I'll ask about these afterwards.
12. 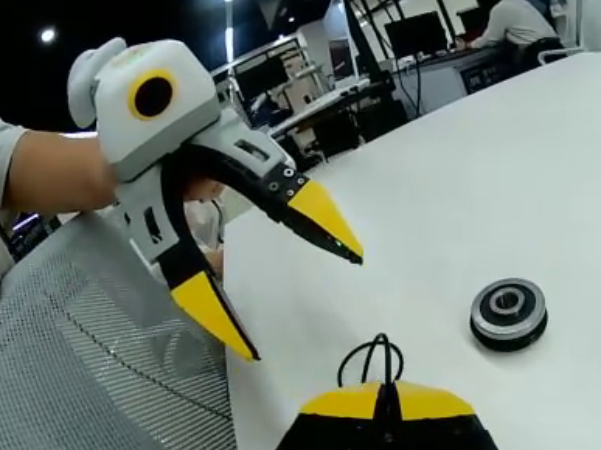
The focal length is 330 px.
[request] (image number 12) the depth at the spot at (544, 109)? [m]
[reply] 0.386 meters
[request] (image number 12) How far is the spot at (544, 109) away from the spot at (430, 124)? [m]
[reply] 0.222 meters
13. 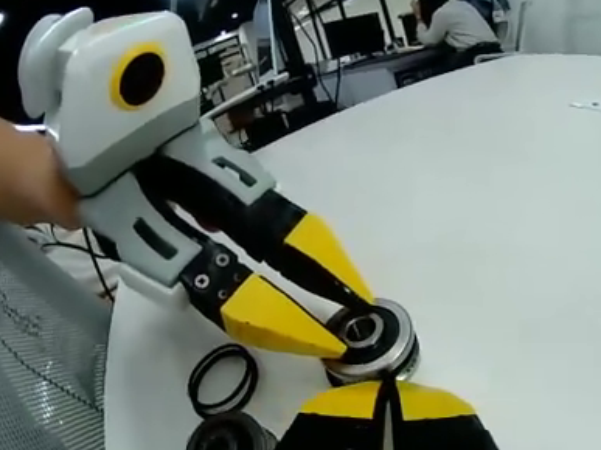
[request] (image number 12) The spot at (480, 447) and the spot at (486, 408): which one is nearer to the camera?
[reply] the spot at (480, 447)
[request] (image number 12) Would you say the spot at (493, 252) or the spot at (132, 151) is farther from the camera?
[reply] the spot at (493, 252)
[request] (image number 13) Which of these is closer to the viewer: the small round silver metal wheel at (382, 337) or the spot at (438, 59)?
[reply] the small round silver metal wheel at (382, 337)
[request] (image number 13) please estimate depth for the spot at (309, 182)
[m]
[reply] 0.364 meters
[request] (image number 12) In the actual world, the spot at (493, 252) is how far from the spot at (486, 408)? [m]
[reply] 0.124 meters
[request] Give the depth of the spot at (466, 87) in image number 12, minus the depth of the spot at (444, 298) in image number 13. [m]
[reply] 1.592 meters
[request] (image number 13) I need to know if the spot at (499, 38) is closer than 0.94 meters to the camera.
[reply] no
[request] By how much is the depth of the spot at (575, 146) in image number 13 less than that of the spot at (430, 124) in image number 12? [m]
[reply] 0.355 meters
